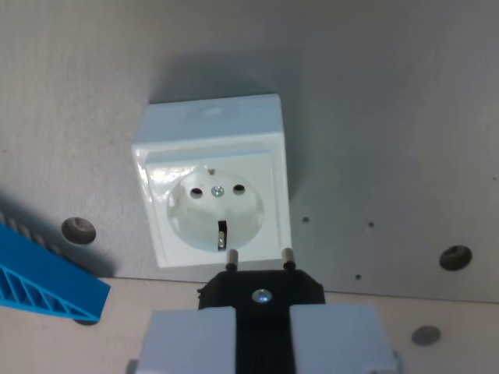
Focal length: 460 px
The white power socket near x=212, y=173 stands 5 cm high.
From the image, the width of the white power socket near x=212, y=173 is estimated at 6 cm.
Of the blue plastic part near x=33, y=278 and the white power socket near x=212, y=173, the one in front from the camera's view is the white power socket.
